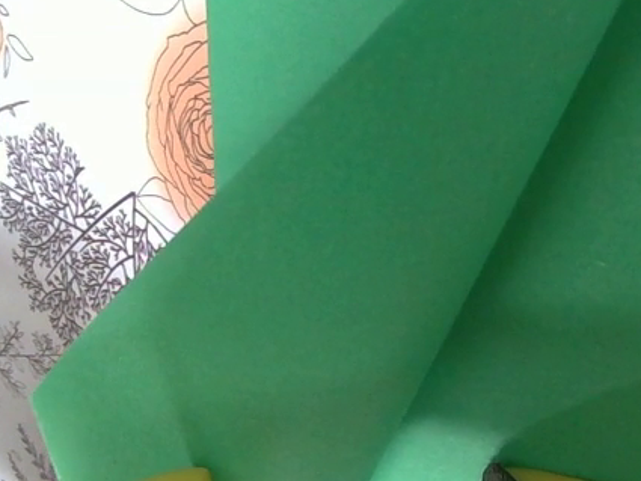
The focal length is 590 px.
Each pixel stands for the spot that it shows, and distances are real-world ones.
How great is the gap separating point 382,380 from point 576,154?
1.59 inches

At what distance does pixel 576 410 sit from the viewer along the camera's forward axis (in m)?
0.076

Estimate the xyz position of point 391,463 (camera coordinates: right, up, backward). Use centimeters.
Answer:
(1.1, -3.6, -9.3)

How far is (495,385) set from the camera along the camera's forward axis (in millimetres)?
82

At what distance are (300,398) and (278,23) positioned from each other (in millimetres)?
57

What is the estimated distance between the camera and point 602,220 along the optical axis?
0.227 feet

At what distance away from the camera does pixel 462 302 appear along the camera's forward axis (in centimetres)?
7.8

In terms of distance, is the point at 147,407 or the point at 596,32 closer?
the point at 596,32

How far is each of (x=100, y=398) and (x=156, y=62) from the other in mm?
62

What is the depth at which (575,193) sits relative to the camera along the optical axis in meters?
0.070

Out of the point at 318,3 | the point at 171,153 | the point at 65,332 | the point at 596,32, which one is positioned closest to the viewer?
the point at 596,32

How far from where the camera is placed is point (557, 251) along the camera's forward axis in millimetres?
73

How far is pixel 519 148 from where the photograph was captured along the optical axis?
6.8 cm

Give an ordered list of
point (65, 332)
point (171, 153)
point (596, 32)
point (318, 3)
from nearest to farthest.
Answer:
point (596, 32)
point (318, 3)
point (171, 153)
point (65, 332)

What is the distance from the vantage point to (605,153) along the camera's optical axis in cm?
6.7

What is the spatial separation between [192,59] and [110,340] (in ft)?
0.167

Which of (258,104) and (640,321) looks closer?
(640,321)

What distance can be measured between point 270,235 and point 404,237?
0.74 inches

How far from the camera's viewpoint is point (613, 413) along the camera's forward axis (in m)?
0.074

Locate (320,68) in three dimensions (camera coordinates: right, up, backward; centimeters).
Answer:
(0.0, 2.6, -8.9)

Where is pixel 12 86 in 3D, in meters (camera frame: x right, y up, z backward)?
(-0.074, 0.037, -0.146)

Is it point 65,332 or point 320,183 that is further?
point 65,332
